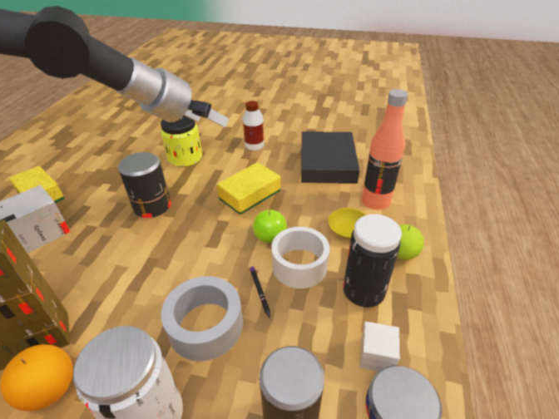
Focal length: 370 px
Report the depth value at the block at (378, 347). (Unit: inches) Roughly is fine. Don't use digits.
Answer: nineteen inches
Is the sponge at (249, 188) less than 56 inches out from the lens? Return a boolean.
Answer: true
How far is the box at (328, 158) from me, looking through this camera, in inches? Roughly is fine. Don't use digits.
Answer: thirty-two inches
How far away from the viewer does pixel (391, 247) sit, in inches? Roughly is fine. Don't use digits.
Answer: nineteen inches
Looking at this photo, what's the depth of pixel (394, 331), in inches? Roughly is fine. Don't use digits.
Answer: twenty inches
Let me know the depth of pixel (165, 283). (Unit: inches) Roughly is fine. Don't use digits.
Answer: twenty-four inches
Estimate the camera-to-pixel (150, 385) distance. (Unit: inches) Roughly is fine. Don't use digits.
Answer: fourteen inches
